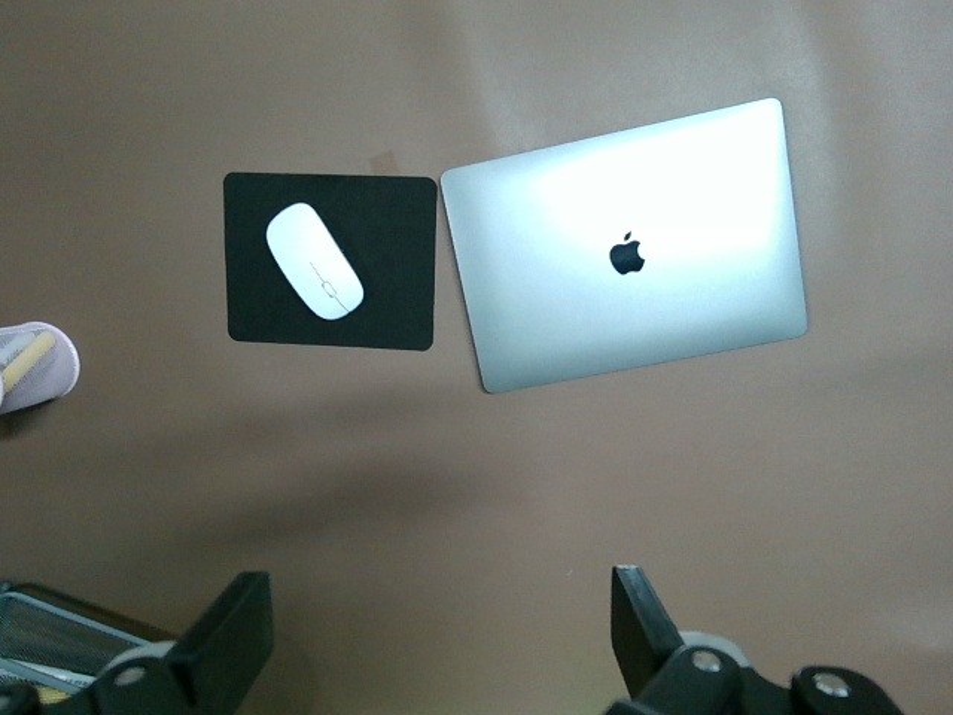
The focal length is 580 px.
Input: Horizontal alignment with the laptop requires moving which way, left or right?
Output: Right
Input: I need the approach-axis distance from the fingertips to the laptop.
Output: Approximately 37.3 cm
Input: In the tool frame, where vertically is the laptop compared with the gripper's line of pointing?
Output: Up 13.4 cm
